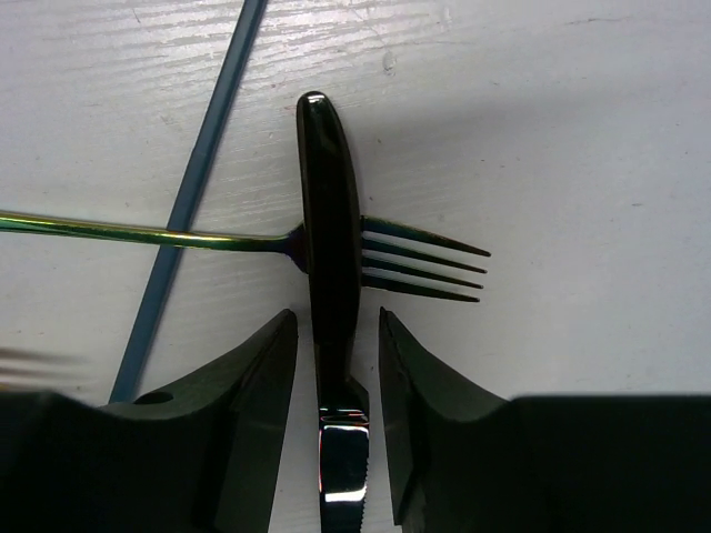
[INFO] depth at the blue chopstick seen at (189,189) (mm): 132
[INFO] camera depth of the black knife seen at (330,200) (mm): 126
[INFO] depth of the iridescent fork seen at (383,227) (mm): 140
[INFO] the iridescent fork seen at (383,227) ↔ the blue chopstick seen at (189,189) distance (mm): 61
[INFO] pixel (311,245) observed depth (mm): 130
